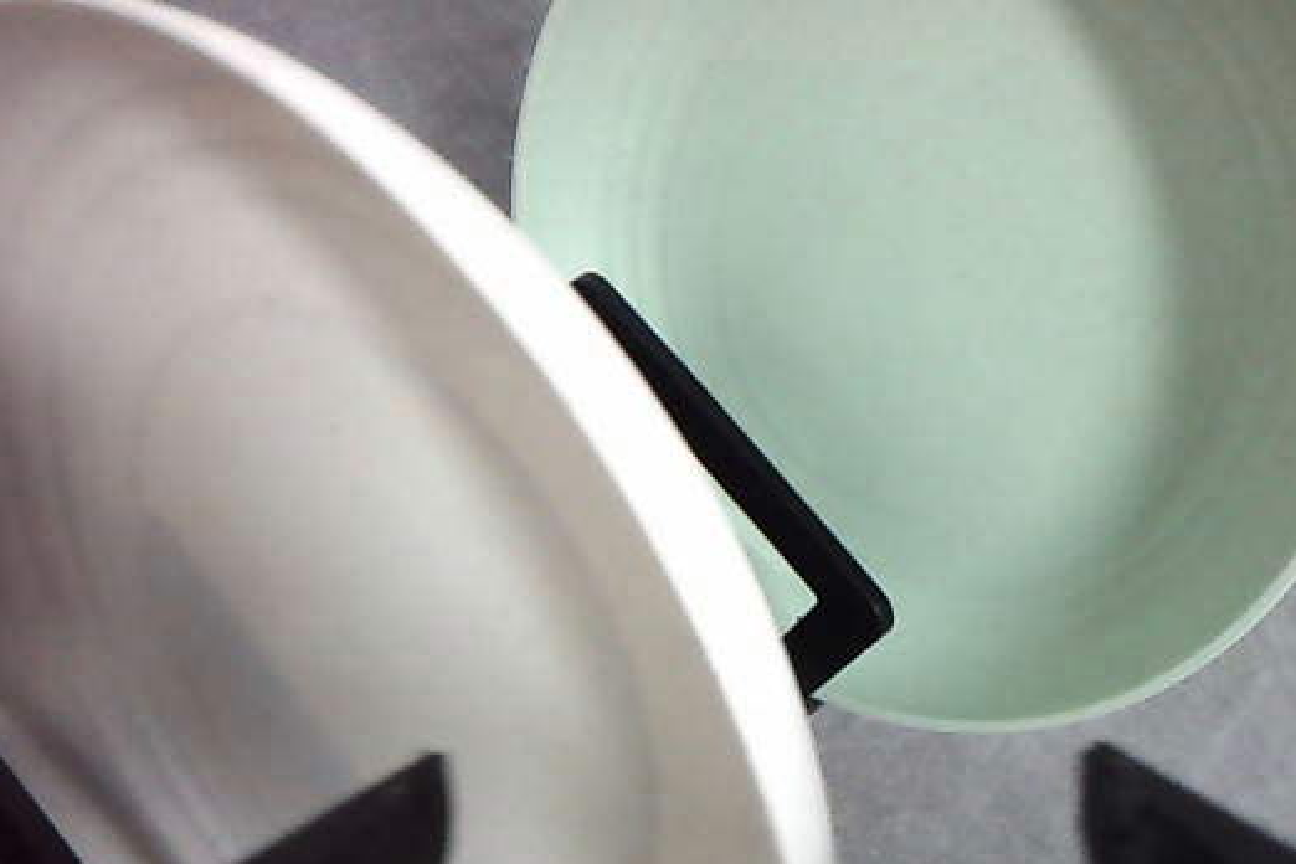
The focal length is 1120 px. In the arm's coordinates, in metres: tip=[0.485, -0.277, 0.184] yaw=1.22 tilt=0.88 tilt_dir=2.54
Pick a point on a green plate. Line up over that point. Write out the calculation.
Green plate: pixel (996, 309)
Where the gripper would land: (765, 785)
Error right in the image: about 0.066 m
Error up in the image: about 0.122 m
Image right, in the arm's axes = (cos(yaw), sin(yaw)) = (cos(1.22), sin(1.22)) = (0.344, 0.939)
Image up, in the arm's axes = (-sin(yaw), cos(yaw)) = (-0.939, 0.344)
Move = error right * image right + error up * image up = 0.066 * (0.344, 0.939) + 0.122 * (-0.939, 0.344) = (-0.092, 0.104) m
Goal = tip + move = (0.485, -0.277) + (-0.092, 0.104) = (0.393, -0.173) m
Distance to move = sqrt((-0.092)^2 + 0.104^2) = 0.139 m
Lined up to begin with (within 0.02 m)? 0.139 >= 0.02, so no
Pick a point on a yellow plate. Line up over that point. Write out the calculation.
Yellow plate: pixel (453, 708)
Where the gripper would land: (765, 785)
Error right in the image: about -0.037 m
Error up in the image: about 0.019 m
Image right, in the arm's axes = (cos(yaw), sin(yaw)) = (cos(1.22), sin(1.22)) = (0.344, 0.939)
Image up, in the arm's axes = (-sin(yaw), cos(yaw)) = (-0.939, 0.344)
Move = error right * image right + error up * image up = -0.037 * (0.344, 0.939) + 0.019 * (-0.939, 0.344) = (-0.031, -0.028) m
Goal = tip + move = (0.485, -0.277) + (-0.031, -0.028) = (0.454, -0.305) m
Distance to move = sqrt((-0.031)^2 + (-0.028)^2) = 0.042 m
Lined up to begin with (within 0.02 m)? 0.042 >= 0.02, so no
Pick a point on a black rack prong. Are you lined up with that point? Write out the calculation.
Black rack prong: pixel (748, 492)
Where the gripper would land: (765, 785)
Error right in the image: about 0.021 m
Error up in the image: about 0.093 m
Image right, in the arm's axes = (cos(yaw), sin(yaw)) = (cos(1.22), sin(1.22)) = (0.344, 0.939)
Image up, in the arm's axes = (-sin(yaw), cos(yaw)) = (-0.939, 0.344)
Move = error right * image right + error up * image up = 0.021 * (0.344, 0.939) + 0.093 * (-0.939, 0.344) = (-0.080, 0.052) m
Goal = tip + move = (0.485, -0.277) + (-0.080, 0.052) = (0.405, -0.225) m
Distance to move = sqrt((-0.080)^2 + 0.052^2) = 0.095 m
Lined up (within 0.02 m)? 0.095 >= 0.02, so no
